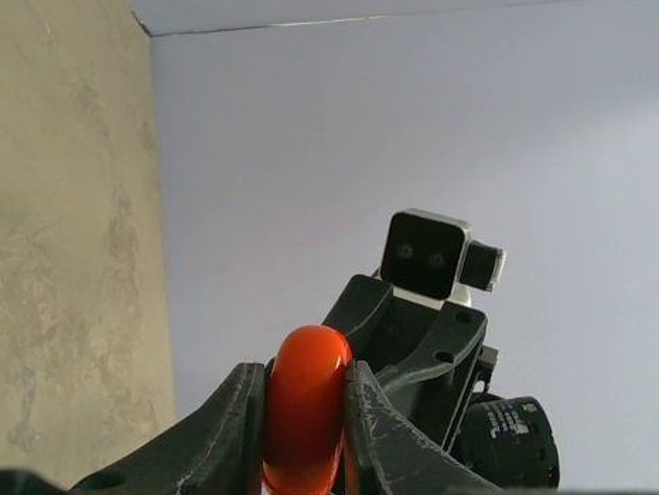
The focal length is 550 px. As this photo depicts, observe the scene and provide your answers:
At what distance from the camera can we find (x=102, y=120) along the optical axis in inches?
21.83

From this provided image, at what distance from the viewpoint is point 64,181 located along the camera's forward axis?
1.488ft

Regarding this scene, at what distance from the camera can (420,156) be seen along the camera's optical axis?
2.566 feet

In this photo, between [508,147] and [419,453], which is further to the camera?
[508,147]

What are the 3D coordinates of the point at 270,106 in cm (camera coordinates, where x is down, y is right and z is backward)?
(-19.7, -8.3, -78.8)

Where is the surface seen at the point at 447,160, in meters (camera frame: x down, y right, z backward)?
(-0.122, 0.166, -0.782)

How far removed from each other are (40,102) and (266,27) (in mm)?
452

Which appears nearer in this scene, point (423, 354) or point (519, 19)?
point (423, 354)

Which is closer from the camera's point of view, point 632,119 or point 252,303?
point 252,303

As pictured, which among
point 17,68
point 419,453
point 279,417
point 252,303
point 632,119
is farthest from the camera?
point 632,119

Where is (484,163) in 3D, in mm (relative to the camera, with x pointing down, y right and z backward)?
(-118, 219, -783)

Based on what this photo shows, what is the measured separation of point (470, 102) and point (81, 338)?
60.3 centimetres

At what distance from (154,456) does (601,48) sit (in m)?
0.904

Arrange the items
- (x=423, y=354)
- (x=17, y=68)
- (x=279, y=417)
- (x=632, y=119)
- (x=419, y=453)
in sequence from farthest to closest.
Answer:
(x=632, y=119), (x=17, y=68), (x=423, y=354), (x=279, y=417), (x=419, y=453)

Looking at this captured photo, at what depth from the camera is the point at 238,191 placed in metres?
0.767

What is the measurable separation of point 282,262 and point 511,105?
0.397 m

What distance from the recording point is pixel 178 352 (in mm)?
730

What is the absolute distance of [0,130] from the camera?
368 millimetres

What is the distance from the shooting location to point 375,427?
0.096m

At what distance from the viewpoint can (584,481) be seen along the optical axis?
0.721 meters

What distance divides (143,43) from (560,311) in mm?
668

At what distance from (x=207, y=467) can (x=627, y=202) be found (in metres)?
0.837

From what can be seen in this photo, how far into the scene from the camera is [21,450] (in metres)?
0.346
